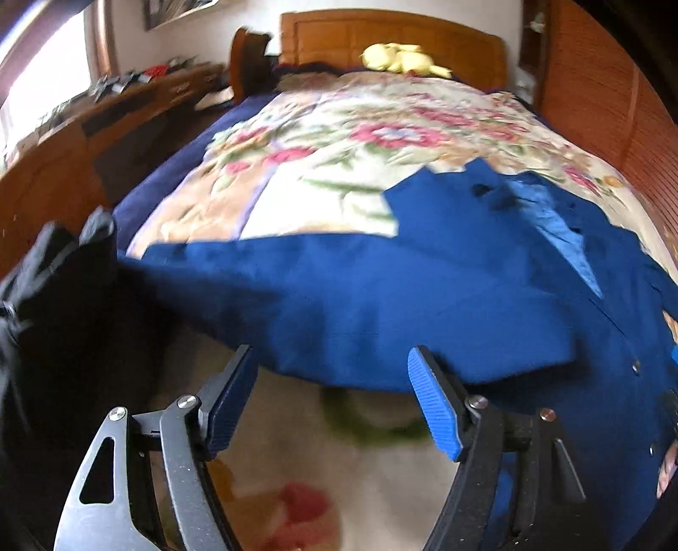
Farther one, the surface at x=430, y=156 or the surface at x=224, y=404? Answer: The surface at x=430, y=156
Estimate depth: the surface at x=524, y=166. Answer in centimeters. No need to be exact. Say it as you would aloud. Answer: Thirty-seven centimetres
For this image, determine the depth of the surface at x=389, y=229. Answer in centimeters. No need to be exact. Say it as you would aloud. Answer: Twenty-four centimetres
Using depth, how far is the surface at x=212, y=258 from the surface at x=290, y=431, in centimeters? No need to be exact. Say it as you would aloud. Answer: Fourteen centimetres
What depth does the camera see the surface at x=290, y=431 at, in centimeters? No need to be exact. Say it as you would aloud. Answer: Thirteen centimetres
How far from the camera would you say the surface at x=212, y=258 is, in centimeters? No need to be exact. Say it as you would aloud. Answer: Nineteen centimetres
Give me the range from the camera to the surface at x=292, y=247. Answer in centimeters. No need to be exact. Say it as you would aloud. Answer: Nineteen centimetres
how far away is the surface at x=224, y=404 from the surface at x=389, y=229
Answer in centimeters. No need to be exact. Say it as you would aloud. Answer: Twenty-one centimetres
